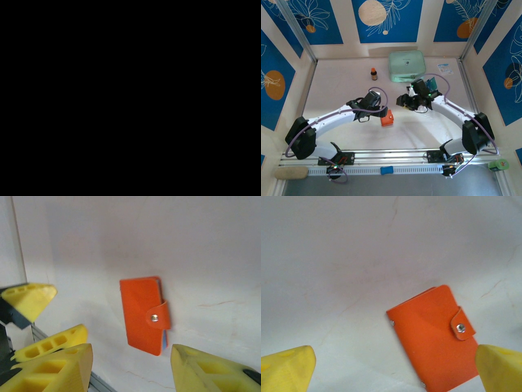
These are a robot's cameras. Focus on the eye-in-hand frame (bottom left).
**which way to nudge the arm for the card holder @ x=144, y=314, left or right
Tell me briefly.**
Right, that's it.

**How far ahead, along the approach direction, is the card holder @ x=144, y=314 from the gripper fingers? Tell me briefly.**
About 4.5 inches along the axis.

